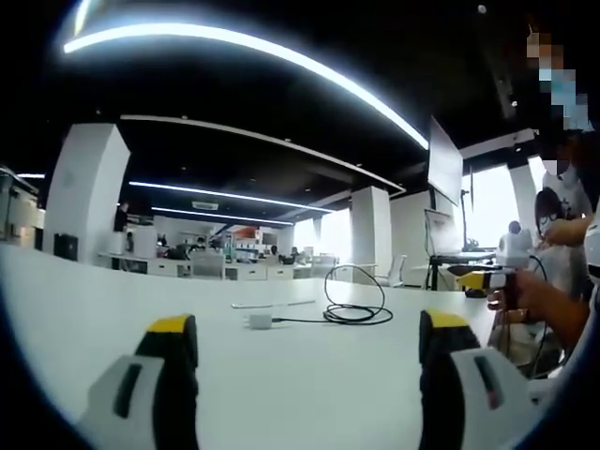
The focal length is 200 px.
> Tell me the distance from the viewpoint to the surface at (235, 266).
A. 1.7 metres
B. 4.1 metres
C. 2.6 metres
C
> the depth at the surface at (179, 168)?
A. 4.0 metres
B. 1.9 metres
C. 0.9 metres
A
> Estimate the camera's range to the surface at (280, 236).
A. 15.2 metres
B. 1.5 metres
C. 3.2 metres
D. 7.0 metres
D
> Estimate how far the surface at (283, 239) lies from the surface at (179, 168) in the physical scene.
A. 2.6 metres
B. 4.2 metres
B
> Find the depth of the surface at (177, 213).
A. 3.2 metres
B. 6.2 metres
B
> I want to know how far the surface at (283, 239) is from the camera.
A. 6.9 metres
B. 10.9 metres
A
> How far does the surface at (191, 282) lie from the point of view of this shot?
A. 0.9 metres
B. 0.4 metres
A
